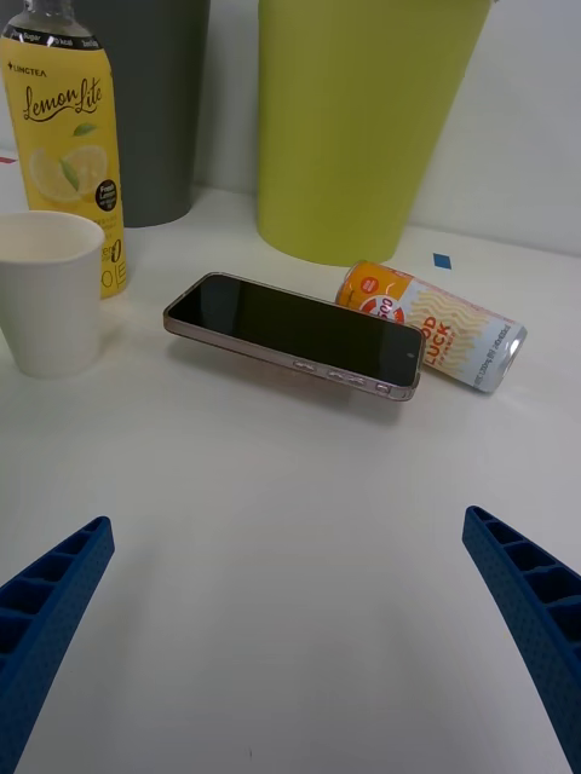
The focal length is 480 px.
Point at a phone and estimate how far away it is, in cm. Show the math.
Pixel: (386, 358)
Endpoints: (178, 298), (418, 368)
Span in the image = √((418 - 178)² + (368 - 298)²) = 250 px
Actual span ≈ 16.1 cm
Depth = focal length · actual span / span in the image = 480 · 16.1 / 250 = 30.9 cm
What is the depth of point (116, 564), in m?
0.207
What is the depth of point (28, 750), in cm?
15.5
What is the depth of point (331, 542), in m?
0.230
